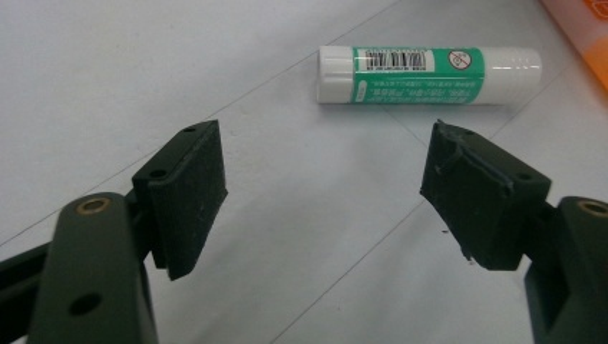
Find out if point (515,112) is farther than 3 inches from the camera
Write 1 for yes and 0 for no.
1
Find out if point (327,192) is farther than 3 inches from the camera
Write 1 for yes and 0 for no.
1
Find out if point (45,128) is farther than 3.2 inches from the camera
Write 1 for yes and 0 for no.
1
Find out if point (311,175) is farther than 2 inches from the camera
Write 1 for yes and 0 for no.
1
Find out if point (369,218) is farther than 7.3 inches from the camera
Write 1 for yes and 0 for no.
0
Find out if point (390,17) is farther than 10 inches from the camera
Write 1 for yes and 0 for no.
0
